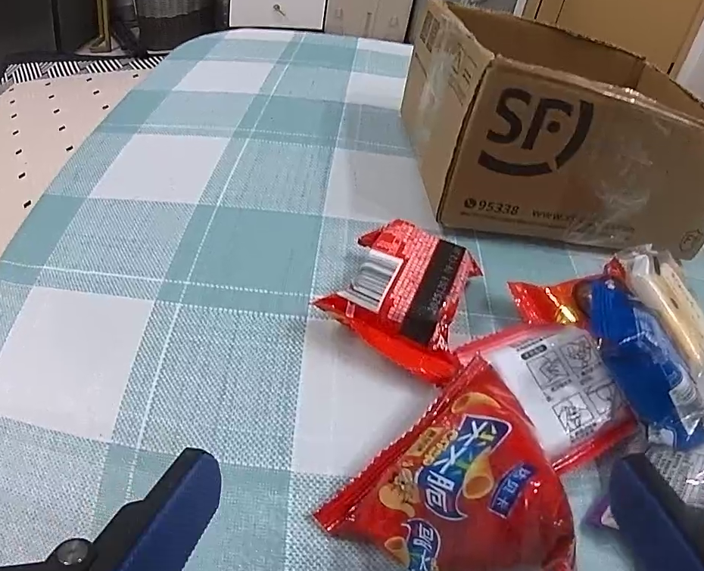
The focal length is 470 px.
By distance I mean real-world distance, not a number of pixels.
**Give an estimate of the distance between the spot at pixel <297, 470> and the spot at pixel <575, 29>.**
2813 mm.

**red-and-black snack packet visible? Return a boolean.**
True

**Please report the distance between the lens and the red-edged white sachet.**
205 mm.

